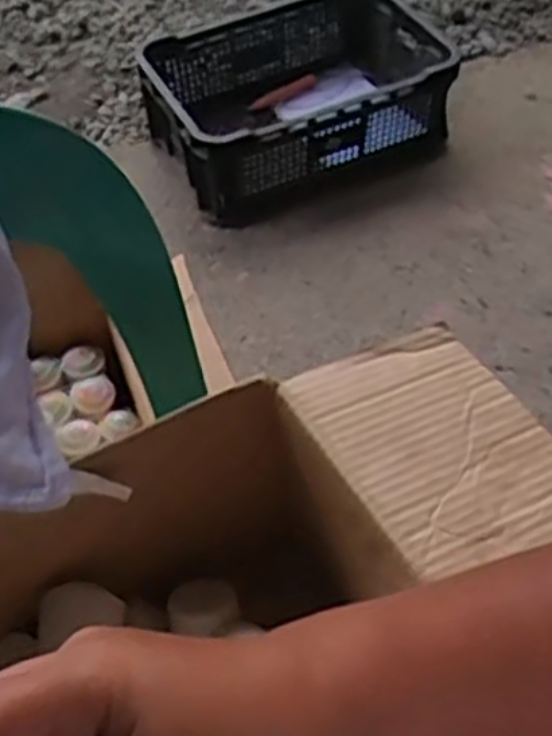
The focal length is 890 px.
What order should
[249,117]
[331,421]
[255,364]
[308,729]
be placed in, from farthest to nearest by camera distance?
[249,117]
[255,364]
[331,421]
[308,729]

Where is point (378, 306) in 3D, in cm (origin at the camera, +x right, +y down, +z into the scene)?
(17.3, -10.3, 149.7)

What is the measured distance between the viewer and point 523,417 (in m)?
0.555

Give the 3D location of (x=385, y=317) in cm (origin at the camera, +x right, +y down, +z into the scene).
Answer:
(18.3, -8.5, 149.0)

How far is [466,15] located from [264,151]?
828 mm

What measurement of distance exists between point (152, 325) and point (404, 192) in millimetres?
1174

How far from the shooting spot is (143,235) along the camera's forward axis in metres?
0.571

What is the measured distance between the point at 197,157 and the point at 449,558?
1.151 m

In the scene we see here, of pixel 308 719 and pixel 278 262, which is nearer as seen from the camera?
pixel 308 719

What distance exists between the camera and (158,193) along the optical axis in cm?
156.7

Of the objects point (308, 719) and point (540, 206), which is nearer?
point (308, 719)

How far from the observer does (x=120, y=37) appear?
203.3cm

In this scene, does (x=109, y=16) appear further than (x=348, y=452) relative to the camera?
Yes

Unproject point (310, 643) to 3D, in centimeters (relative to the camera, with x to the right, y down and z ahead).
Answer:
(1.1, 8.9, 28.9)

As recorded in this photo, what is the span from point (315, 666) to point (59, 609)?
0.357 metres

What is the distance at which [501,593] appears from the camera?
0.330 meters

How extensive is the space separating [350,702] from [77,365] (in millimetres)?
981

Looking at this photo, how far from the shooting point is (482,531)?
19.50 inches

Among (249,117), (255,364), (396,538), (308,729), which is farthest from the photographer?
(249,117)

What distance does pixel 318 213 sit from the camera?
1652mm

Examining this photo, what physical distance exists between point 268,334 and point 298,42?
2.555ft

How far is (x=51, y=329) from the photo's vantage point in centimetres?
119.5

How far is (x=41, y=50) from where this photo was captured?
199.9cm
